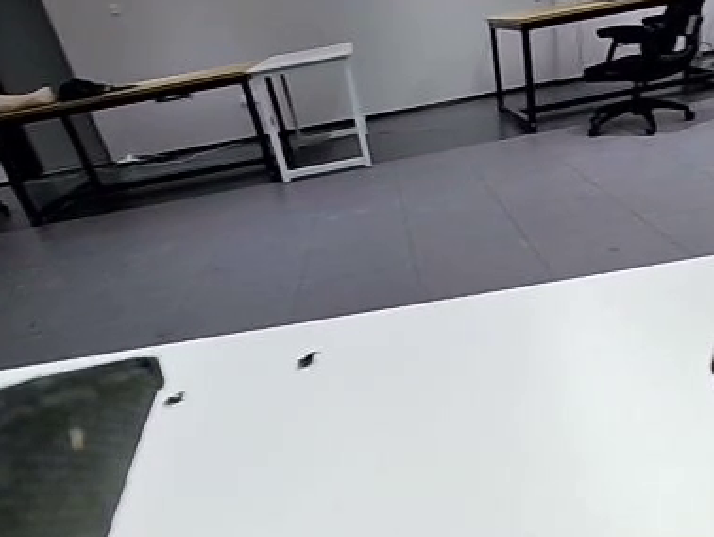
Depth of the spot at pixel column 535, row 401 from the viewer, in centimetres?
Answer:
33.4 centimetres
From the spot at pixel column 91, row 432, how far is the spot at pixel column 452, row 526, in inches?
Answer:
9.0 inches
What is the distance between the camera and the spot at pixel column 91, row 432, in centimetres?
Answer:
7.5 centimetres
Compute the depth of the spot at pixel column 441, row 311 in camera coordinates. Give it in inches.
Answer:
17.6 inches
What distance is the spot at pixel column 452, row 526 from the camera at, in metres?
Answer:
0.262 metres
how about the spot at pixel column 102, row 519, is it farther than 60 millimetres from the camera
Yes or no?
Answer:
Yes
